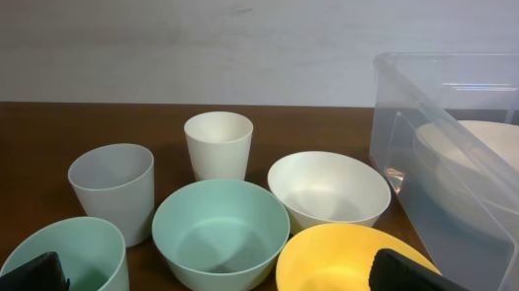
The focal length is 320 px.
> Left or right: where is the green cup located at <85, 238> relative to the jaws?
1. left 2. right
1. left
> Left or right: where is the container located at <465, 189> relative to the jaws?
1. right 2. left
1. right
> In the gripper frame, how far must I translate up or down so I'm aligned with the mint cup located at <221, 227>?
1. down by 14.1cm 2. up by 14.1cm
1. down by 14.1cm
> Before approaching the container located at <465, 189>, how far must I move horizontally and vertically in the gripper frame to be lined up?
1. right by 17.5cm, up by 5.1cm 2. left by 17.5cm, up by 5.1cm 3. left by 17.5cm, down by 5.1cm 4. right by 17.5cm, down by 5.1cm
4. right by 17.5cm, down by 5.1cm
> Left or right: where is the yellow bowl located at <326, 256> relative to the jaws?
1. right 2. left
1. right
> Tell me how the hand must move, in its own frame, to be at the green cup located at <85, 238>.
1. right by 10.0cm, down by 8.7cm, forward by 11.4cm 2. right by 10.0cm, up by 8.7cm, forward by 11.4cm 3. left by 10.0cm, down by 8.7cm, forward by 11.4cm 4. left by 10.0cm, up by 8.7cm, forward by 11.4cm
3. left by 10.0cm, down by 8.7cm, forward by 11.4cm
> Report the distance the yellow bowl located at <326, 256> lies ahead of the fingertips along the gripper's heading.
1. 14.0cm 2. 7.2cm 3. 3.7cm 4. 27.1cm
1. 14.0cm
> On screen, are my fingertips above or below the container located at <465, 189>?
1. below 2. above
1. below
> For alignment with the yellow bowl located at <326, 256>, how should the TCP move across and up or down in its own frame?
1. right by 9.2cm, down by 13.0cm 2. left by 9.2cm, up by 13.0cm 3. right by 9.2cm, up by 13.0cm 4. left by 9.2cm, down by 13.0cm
1. right by 9.2cm, down by 13.0cm
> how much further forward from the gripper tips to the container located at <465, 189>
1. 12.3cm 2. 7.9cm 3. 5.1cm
1. 12.3cm
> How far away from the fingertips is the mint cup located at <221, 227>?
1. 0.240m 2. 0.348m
1. 0.240m
